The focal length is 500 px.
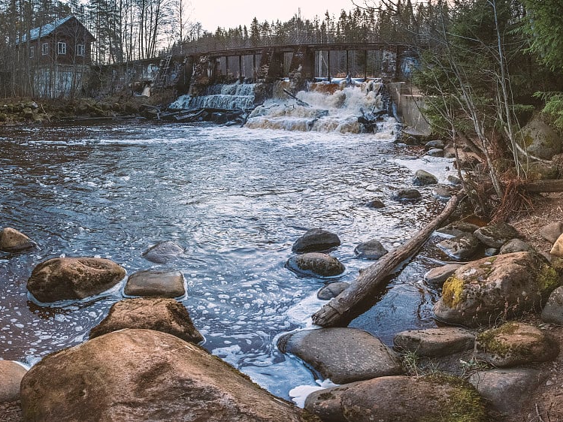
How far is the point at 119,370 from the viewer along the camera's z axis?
3.11 m

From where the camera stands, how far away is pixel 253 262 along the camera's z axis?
277 inches

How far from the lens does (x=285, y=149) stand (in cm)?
1794

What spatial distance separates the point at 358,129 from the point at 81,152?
1121cm

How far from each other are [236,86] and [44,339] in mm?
30002

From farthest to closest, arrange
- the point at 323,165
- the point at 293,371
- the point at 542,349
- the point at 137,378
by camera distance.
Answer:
the point at 323,165 → the point at 293,371 → the point at 542,349 → the point at 137,378

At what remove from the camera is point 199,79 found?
121 ft

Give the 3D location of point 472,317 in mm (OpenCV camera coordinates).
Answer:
(1848, 1029, 4860)

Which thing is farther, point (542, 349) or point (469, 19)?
point (469, 19)

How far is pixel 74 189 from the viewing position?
11.5m

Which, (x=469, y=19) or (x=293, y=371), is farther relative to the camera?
(x=469, y=19)

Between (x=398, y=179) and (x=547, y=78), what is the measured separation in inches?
151

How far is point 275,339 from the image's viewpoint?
16.3 ft

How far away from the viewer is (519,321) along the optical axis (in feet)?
14.9

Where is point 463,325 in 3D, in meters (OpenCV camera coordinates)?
(1.79, 1.13, 4.93)

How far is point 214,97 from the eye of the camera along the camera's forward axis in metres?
33.6

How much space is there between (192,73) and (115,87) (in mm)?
8379

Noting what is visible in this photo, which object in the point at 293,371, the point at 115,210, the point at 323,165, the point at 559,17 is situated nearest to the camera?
the point at 293,371

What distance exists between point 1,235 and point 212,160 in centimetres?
878

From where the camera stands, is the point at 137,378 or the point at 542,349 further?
the point at 542,349

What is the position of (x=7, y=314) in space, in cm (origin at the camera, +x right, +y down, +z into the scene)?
(-296, 113, 542)

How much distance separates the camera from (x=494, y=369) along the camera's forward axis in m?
3.76

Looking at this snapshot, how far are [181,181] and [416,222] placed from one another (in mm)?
6343
